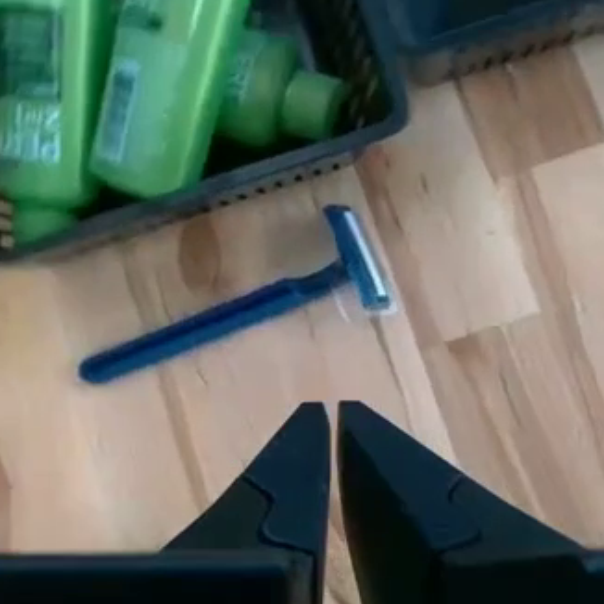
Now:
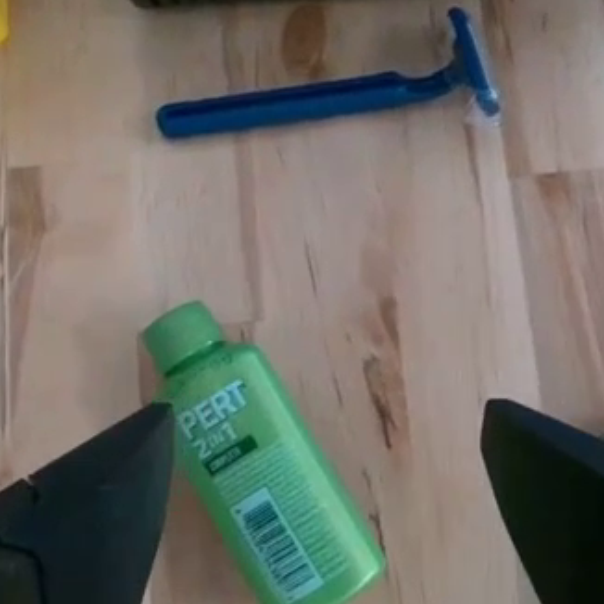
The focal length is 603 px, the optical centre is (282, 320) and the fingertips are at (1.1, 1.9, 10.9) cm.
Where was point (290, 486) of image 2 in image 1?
out of view
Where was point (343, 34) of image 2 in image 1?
[235, 242]
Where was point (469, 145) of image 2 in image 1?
[375, 326]
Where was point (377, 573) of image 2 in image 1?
out of view
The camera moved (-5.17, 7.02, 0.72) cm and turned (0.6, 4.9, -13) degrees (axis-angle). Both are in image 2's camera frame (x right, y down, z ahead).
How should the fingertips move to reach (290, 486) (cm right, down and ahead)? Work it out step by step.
In image 1: out of view, so can't triangulate
Estimated depth ~ 17.0 cm
Right of the camera = (x - centre x) * depth / focal length = (290 - 282) * 17.0 / 603 = 0.2 cm
Down from the camera = (y - centre y) * depth / focal length = (486 - 320) * 17.0 / 603 = 4.7 cm
From the fingertips = (right, down, depth) - fingertips = (0.2, 4.7, 17.0) - (1.1, 1.9, 10.9) = (-0.9, 2.8, 6.1) cm
If I closed now, would that point be between the fingertips? no
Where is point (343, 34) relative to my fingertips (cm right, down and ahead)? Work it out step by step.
In image 1: (235, 242)
Lens distortion: small
Corrected for the turn = (235, 242) rotated by (-0.6, -4.9, 13) degrees = (201, 233)
Shift in y = 233 - 34 = 199 px
Pixels from centre = 233 - 320 = -87 px
Depth = (focal length * move down - pixels from centre * move ahead) / shift = (603 * 7.02 - (-87) * 0.72) / 199 = (4233.06 - (-62.64)) / 199 = 4295.7 / 199 = 21.6 cm
Right of the camera = (x - centre x) * depth / focal length = (343 - 282) * 21.6 / 603 = 2.2 cm
Down from the camera = (y - centre y) * depth / focal length = (34 - 320) * 21.6 / 603 = -10.2 cm
From the fingertips = (right, down, depth) - fingertips = (2.2, -10.2, 21.6) - (1.1, 1.9, 10.9) = (1.1, -12.1, 10.7) cm
If I closed now, would that point be between the fingertips? no
